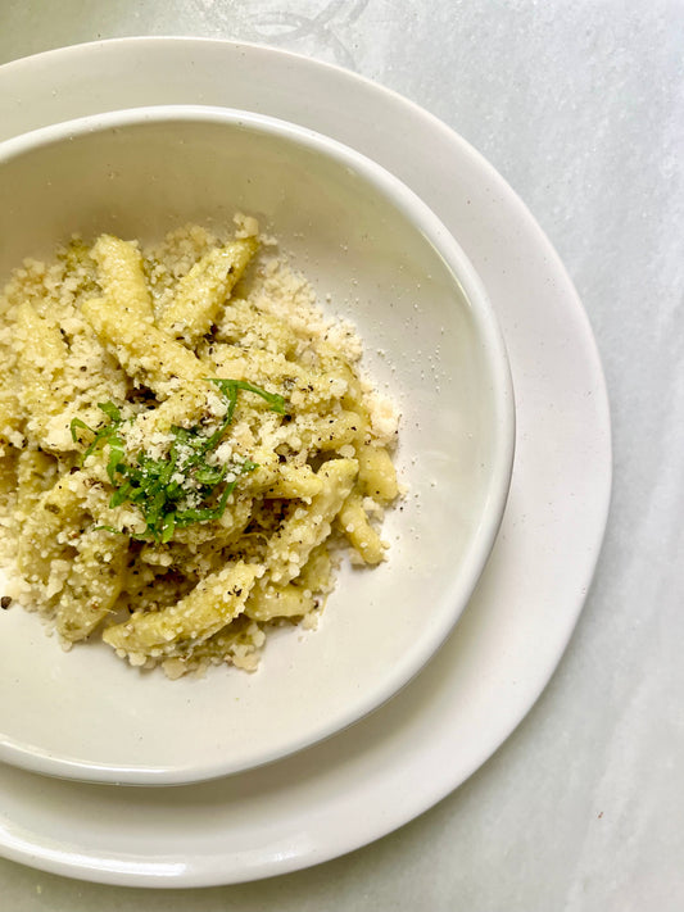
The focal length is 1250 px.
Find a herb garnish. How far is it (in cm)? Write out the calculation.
Location: (173, 472)
Opposite edges: (114, 488), (284, 413)
Apparent size = √((284 - 114)² + (488 - 413)²) = 186 px
Real size ≈ 4.9 cm
Distance = focal length · real size / apparent size = 1250 · 4.9 / 186 = 32.9 cm
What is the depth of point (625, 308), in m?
0.393
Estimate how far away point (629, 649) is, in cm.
39.2
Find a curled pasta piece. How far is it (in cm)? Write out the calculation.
Location: (186, 616)
Opposite edges: (119, 650), (262, 572)
Apparent size = √((262 - 119)² + (650 - 572)²) = 163 px
Real size ≈ 4.4 cm
Distance = focal length · real size / apparent size = 1250 · 4.4 / 163 = 33.7 cm
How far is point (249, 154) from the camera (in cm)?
34.5
